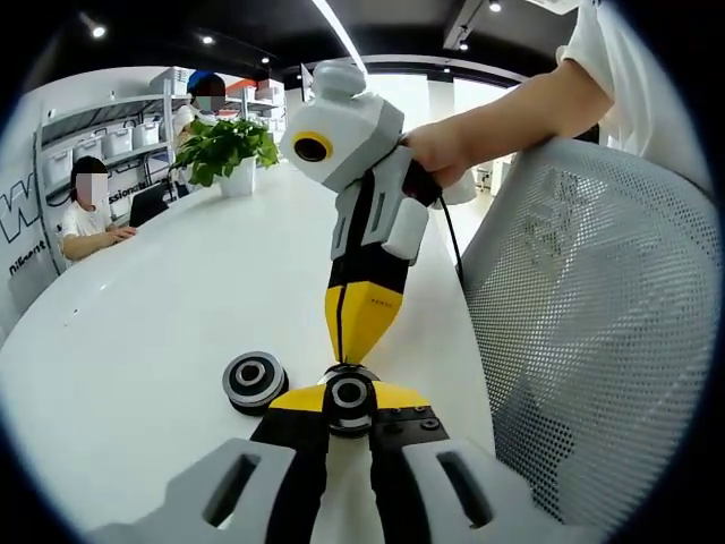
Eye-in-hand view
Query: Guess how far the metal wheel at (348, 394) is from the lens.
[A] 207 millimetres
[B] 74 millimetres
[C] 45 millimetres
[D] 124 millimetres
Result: [D]
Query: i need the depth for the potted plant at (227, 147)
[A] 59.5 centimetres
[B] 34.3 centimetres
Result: [A]
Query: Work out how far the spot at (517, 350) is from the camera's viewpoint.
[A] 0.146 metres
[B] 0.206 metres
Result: [A]
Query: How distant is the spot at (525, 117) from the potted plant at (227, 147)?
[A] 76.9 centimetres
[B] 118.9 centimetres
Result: [A]
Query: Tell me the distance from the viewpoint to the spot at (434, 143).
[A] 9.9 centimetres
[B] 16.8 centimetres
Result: [B]
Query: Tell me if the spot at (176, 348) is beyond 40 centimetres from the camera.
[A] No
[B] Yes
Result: [A]
